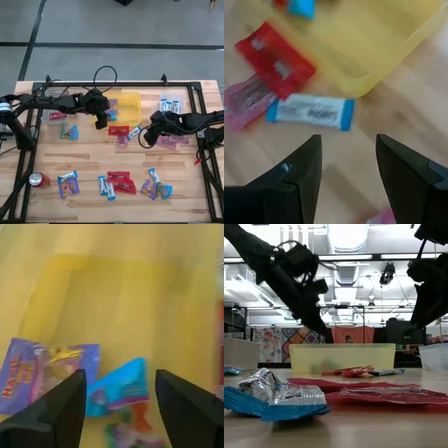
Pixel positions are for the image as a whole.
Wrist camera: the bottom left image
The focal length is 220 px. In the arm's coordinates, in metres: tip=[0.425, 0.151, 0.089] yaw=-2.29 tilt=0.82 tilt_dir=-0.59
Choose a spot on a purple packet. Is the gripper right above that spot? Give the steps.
Purple packet: at (42, 375)
Going straight down, the gripper lands at: (127, 401)
Offset right in the picture ≈ -0.072 m
Offset up in the picture ≈ 0.025 m
Picture right, in the arm's axes = (cos(yaw), sin(yaw)) = (cos(-2.29), sin(-2.29)) = (-0.659, -0.752)
Picture up, in the arm's axes = (-sin(yaw), cos(yaw)) = (0.752, -0.659)
Move = offset right × picture right + offset up × picture up = -0.072 × (-0.659, -0.752) + 0.025 × (0.752, -0.659) = (0.066, 0.038) m
New position = tip + move = (0.425, 0.151) + (0.066, 0.038) = (0.491, 0.189) m
Distance to move = √(0.066² + 0.038²) = 0.076 m
Lined up (within 0.02 m)? 0.076 ≥ 0.02, so no
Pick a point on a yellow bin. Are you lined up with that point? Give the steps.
Yellow bin: at (127, 296)
Going straight down, the gripper lands at: (127, 401)
Offset right in the picture ≈ 0.005 m
Offset up in the picture ≈ 0.110 m
Picture right, in the arm's axes = (cos(yaw), sin(yaw)) = (cos(-2.29), sin(-2.29)) = (-0.659, -0.752)
Picture up, in the arm's axes = (-sin(yaw), cos(yaw)) = (0.752, -0.659)
Move = offset right × picture right + offset up × picture up = 0.005 × (-0.659, -0.752) + 0.110 × (0.752, -0.659) = (0.079, -0.076) m
New position = tip + move = (0.425, 0.151) + (0.079, -0.076) = (0.504, 0.075) m
Distance to move = √(0.079² + (-0.076)²) = 0.110 m
Lined up (within 0.02 m)? 0.110 ≥ 0.02, so no
